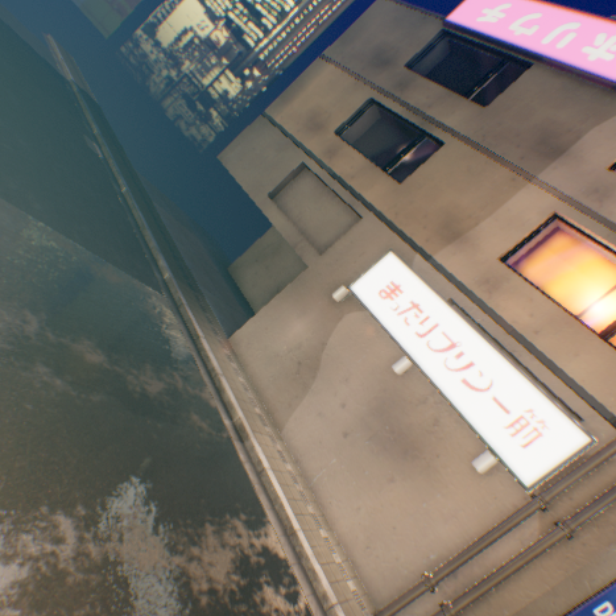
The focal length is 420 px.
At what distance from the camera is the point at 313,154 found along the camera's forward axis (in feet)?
47.9

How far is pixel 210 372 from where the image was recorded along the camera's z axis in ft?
34.0

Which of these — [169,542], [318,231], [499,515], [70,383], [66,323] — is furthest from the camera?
[318,231]

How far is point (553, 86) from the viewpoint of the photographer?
37.0ft

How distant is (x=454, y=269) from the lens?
33.9 feet

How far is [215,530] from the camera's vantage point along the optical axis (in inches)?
243

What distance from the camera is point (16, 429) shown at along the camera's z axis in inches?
186

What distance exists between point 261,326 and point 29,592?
9158mm

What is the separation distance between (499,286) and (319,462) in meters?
5.80

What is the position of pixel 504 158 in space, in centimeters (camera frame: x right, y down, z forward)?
(499, -375, 1102)

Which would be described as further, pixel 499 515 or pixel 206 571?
pixel 499 515

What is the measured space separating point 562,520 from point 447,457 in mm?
2218

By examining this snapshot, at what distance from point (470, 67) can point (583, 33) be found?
3372mm

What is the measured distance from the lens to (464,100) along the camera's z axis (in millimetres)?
12461

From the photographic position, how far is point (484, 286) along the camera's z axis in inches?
386

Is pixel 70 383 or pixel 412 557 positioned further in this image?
pixel 412 557

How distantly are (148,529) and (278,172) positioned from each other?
1246cm

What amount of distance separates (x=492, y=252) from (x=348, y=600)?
316 inches

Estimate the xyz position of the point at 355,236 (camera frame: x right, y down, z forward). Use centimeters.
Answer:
(135, -199, 1223)

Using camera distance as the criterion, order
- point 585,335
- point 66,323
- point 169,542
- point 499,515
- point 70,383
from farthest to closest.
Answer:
1. point 585,335
2. point 499,515
3. point 66,323
4. point 70,383
5. point 169,542

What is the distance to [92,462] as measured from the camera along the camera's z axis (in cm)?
526

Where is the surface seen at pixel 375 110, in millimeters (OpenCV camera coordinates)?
(2277, -6647, 14826)

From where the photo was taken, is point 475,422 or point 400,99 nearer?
point 475,422
